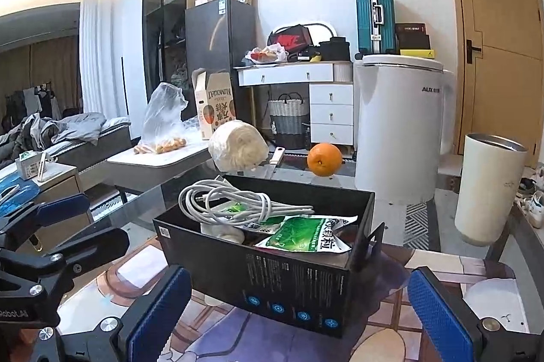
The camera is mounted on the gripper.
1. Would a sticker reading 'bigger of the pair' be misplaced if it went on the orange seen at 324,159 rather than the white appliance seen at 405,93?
yes
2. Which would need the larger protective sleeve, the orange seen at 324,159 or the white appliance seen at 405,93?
the white appliance
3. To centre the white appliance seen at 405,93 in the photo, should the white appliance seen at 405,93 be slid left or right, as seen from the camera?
left
